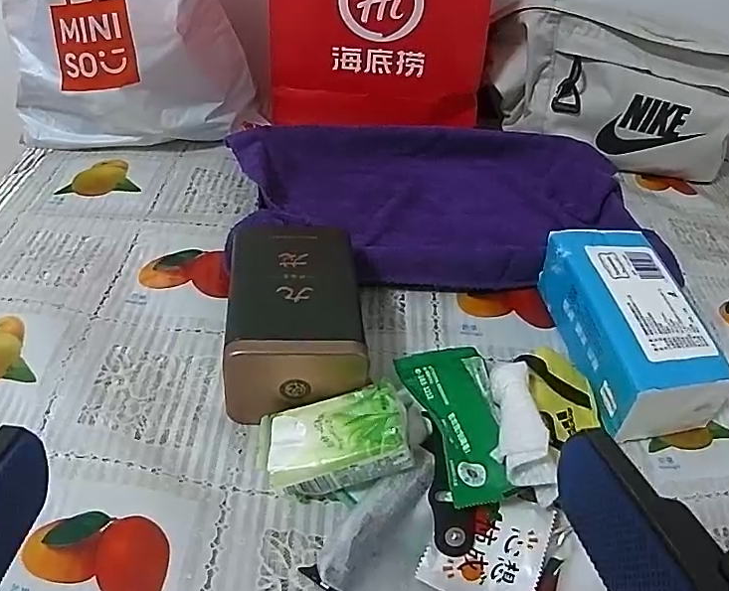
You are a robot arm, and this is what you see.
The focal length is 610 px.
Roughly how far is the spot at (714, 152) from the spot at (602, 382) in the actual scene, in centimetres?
44.4 centimetres.
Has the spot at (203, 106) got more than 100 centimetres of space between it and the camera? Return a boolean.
False
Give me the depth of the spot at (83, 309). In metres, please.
0.416 metres.
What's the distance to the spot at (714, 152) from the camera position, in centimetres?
64.7 centimetres.
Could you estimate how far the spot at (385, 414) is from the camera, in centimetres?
32.1 centimetres.
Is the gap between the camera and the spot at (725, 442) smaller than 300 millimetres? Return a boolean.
False
